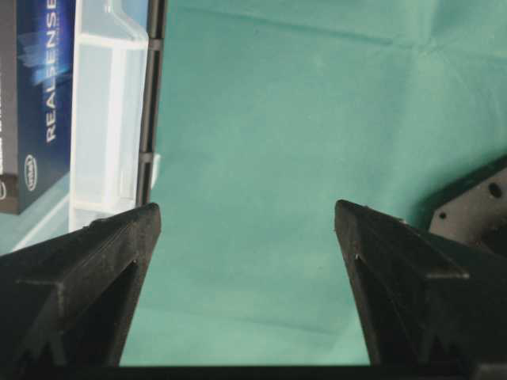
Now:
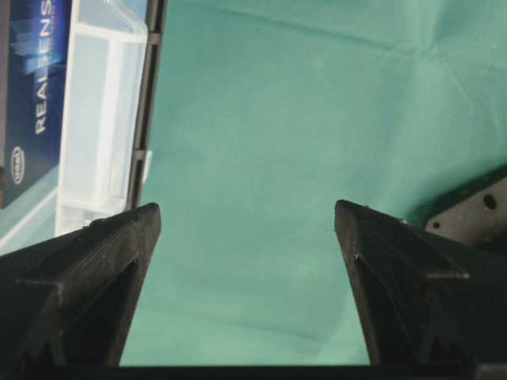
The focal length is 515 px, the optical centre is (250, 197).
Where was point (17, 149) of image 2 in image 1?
[30, 157]
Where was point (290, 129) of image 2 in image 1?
[293, 127]
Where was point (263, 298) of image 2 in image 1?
[274, 294]
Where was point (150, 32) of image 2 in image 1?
[151, 38]
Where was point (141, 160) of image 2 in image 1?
[149, 163]
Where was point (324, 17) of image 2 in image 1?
[322, 15]
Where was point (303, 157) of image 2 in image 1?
[307, 155]
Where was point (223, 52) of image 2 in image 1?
[224, 55]
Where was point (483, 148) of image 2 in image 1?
[486, 138]
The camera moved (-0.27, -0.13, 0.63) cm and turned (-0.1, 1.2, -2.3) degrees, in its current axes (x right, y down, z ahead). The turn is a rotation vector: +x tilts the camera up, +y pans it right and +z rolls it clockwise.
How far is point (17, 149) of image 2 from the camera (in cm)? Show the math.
Same point in image 1: (30, 157)
Lens distortion: small
Corrected for the turn = (30, 157) rotated by (0.1, -1.2, 2.3) degrees = (19, 147)
Disparity in x = 19 - 17 = 2 px, too small to triangulate
Depth by eye ~ 26.6 cm
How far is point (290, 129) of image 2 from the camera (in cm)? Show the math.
Same point in image 1: (293, 127)
Lens distortion: small
Corrected for the turn = (293, 127) rotated by (0.1, -1.2, 2.3) degrees = (285, 128)
Disparity in x = 285 - 290 = -5 px, too small to triangulate
Depth by eye ~ 34.7 cm
